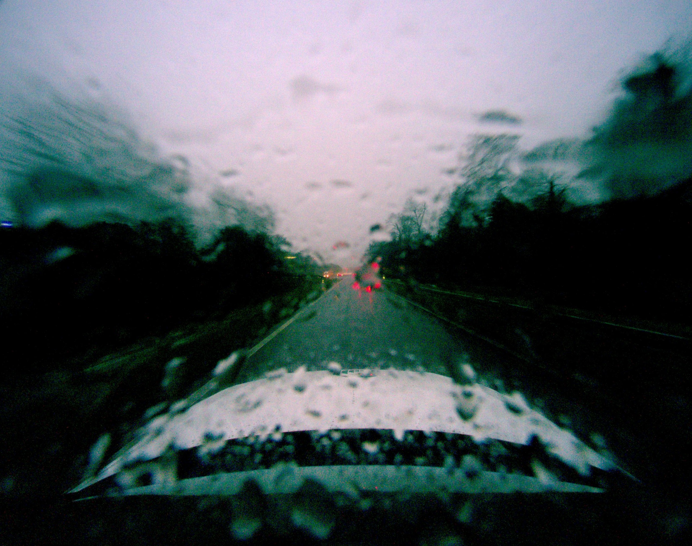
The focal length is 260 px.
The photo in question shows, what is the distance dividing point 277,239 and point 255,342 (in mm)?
17348

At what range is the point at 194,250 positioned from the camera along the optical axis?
465 inches

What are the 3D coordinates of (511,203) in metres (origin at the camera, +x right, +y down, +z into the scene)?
(10.04, -4.21, 16.18)

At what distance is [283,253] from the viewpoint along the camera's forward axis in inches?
919

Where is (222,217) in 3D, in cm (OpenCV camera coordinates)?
(-797, -329, 1607)

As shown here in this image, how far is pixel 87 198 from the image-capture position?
27.0 feet

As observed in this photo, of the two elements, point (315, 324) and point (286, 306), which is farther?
point (286, 306)

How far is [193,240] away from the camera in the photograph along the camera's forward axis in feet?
40.5

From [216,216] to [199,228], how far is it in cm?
362

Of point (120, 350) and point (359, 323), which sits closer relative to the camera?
point (120, 350)

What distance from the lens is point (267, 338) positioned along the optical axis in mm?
6200

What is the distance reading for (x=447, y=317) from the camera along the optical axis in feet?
27.8

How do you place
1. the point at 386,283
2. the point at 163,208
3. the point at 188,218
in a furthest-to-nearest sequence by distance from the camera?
the point at 386,283 > the point at 188,218 > the point at 163,208

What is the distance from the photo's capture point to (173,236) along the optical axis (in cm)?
1112

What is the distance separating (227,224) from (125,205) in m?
7.43

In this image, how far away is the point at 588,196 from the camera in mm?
13244

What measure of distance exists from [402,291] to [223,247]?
12.6 m

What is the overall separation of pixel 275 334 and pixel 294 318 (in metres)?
2.33

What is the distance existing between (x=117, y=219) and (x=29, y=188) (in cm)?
247

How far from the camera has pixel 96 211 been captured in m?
8.50

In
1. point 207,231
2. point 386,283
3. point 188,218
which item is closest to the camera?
point 188,218

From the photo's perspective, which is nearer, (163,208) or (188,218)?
(163,208)

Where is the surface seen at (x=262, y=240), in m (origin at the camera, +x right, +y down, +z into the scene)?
(-7.11, -2.44, 20.75)
